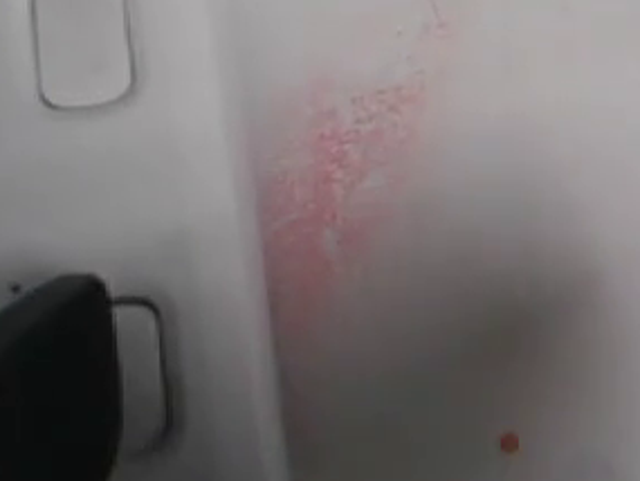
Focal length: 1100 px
The point seen at (144,374): more than 2.6 inches from the lens or not?
Answer: Yes
Need depth of point (99,273) from the camera. Give it in inches. Tell me briefly.
Answer: The depth is 5.0 inches.
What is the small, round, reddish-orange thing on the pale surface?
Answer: It is a small reddish-orange dot or spot, although its exact nature is unclear.
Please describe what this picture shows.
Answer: The picture shows a pale, smooth surface with a smeared pinkish-red patch and a small reddish-orange spot, beside a whitish raised edge with rounded outlines and a dark object at the lower left.
Taking depth into account, what's the distance between point (331,10) and point (66,439)? Give it in inches. Tell me briefly.
Answer: roughly 3.0 inches
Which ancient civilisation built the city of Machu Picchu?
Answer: The Inca civilisation
